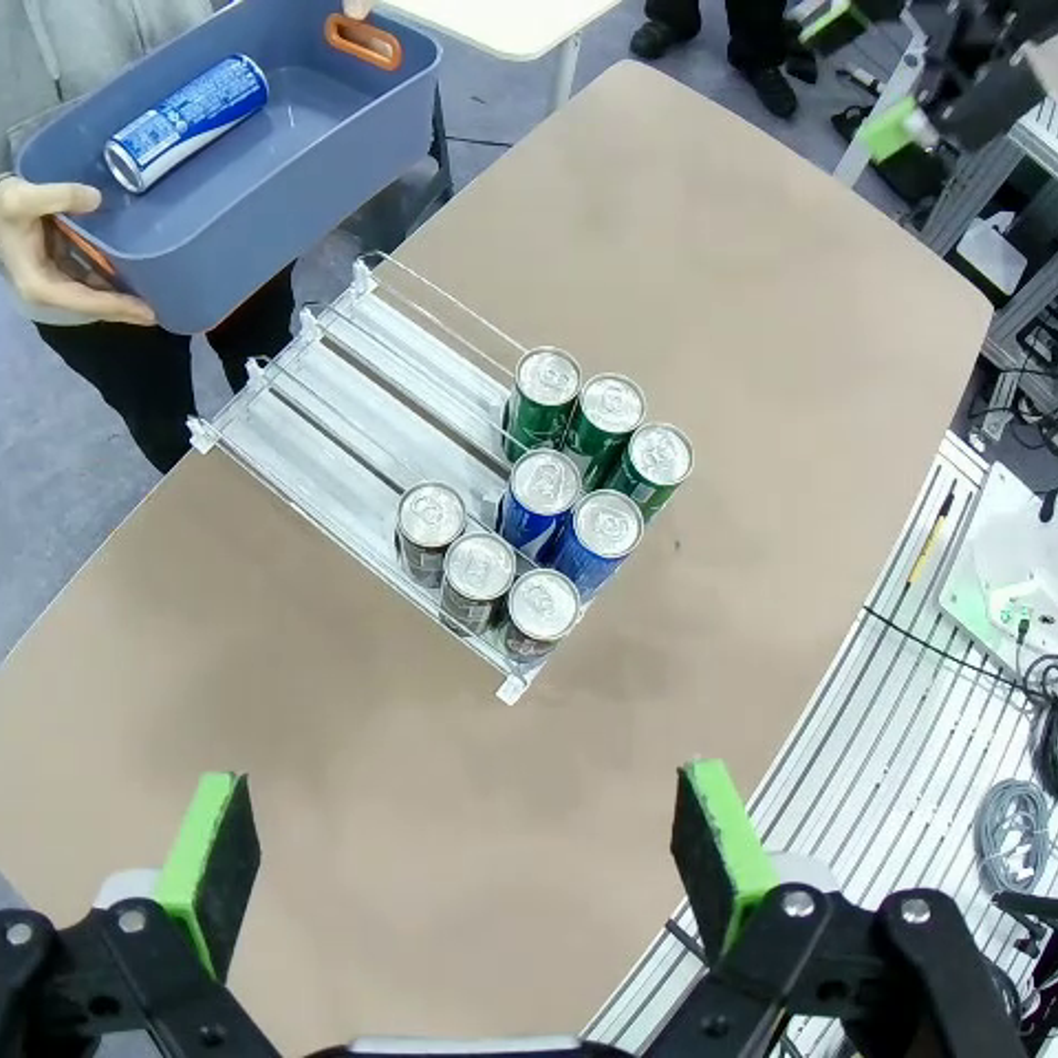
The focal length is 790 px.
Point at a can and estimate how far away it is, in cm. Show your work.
Location: (541, 519)
Opposite edges: (510, 481), (565, 517)
Size in the image = √((565 - 510)² + (517 - 481)²) = 66 px
Actual size ≈ 4.7 cm
Distance from the camera = focal length × actual size / size in the image = 790 × 4.7 / 66 = 56.3 cm
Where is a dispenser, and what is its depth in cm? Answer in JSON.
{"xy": [342, 386], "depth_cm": 73.3}
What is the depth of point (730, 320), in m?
0.791
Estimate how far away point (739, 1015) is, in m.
0.076
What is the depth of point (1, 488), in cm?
159.4
